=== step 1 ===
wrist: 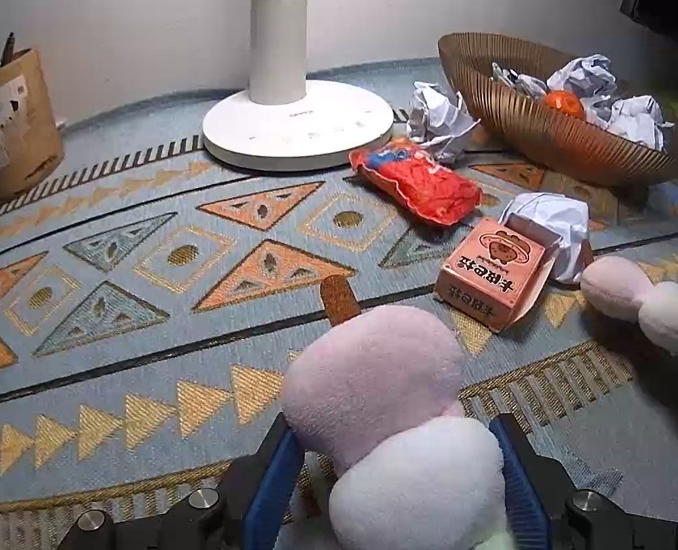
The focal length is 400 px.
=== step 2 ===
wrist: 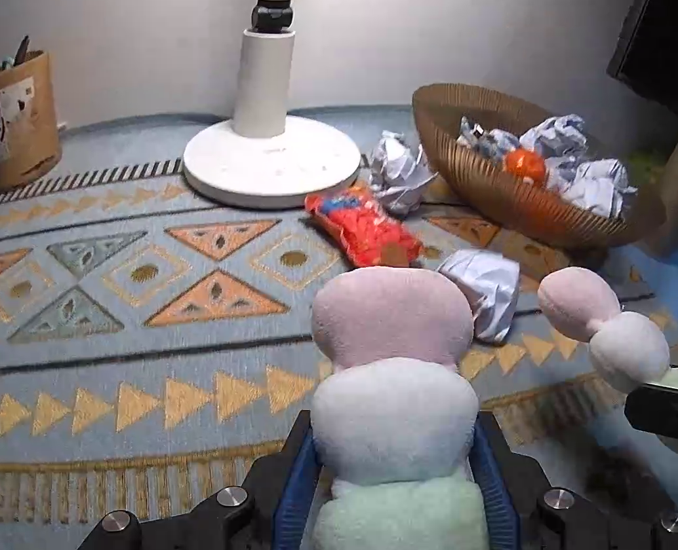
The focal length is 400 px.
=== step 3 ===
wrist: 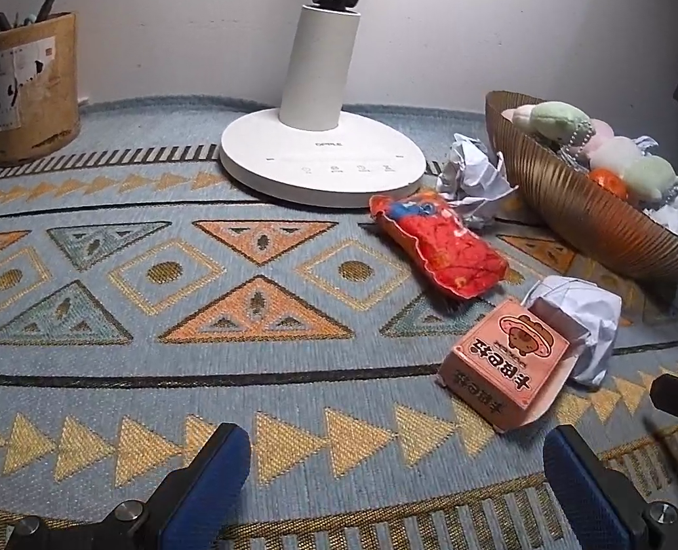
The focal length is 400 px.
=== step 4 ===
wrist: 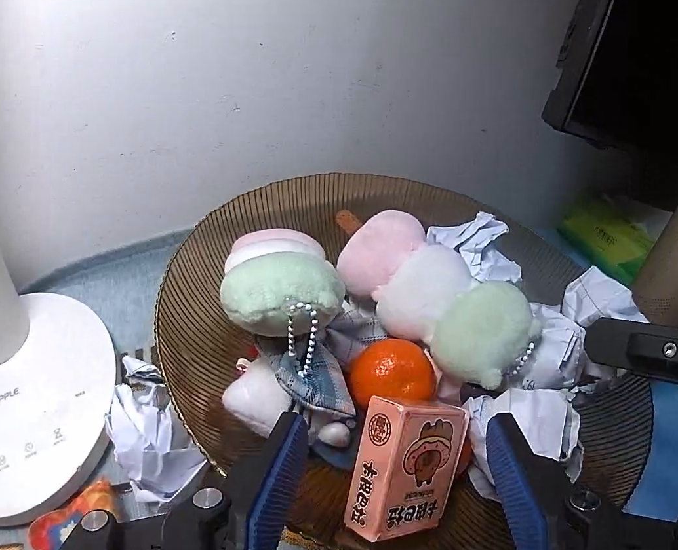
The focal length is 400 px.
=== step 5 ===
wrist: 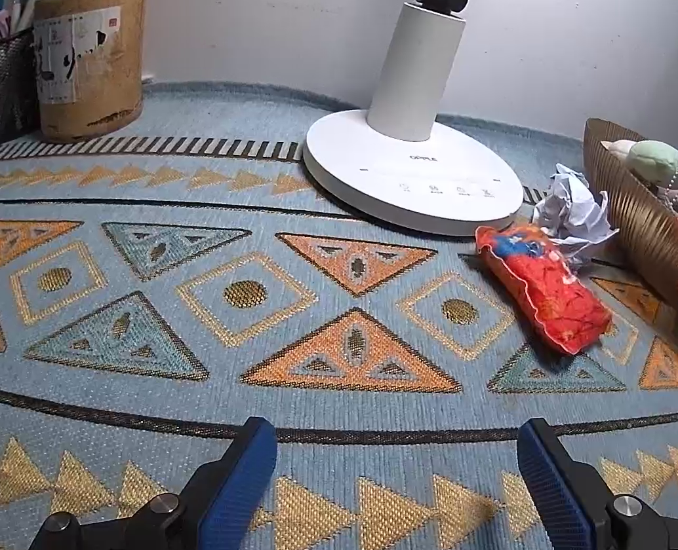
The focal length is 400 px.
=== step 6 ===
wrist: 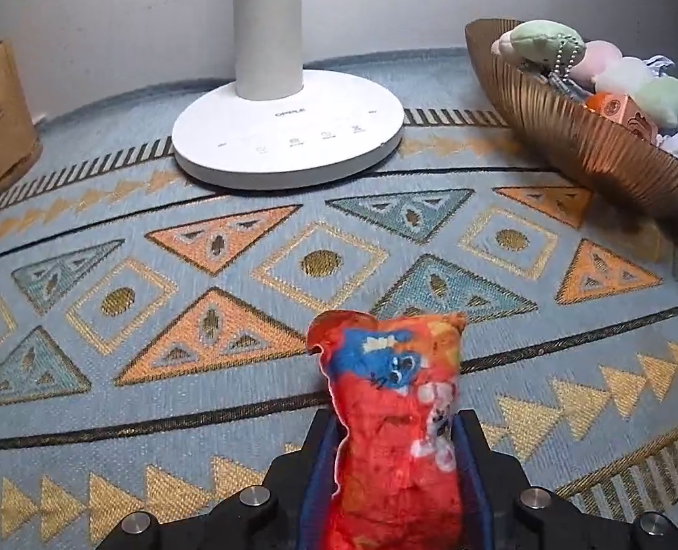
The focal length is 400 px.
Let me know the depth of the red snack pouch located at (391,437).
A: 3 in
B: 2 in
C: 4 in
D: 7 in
C
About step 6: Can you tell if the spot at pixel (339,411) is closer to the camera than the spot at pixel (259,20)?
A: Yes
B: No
A
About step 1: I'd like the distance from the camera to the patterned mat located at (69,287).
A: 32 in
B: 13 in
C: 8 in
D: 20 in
C
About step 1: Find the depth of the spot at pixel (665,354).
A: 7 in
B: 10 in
A
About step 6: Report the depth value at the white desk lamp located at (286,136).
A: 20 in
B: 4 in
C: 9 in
C
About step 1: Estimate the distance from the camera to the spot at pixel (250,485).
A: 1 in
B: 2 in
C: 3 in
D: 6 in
C
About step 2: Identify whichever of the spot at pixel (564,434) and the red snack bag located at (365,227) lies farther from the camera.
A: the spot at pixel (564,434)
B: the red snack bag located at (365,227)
B
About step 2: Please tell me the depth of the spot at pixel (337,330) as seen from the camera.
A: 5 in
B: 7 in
A
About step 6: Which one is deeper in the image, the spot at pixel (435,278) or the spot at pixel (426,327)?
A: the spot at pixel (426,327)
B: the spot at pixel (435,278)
B
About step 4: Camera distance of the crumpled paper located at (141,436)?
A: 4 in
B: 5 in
B
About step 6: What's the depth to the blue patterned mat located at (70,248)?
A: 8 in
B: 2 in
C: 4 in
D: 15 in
A
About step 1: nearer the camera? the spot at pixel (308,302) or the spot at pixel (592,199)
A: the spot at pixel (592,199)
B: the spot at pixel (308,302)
B
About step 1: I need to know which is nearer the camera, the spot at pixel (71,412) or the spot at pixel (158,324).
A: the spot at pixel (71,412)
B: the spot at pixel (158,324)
A
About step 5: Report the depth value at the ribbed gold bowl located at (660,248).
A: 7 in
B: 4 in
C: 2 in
A
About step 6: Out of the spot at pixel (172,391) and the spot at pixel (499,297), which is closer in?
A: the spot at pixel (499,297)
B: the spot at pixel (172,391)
B
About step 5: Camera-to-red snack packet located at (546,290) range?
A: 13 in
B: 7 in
B
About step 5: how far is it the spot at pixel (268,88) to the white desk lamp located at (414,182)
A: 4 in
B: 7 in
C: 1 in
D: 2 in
B
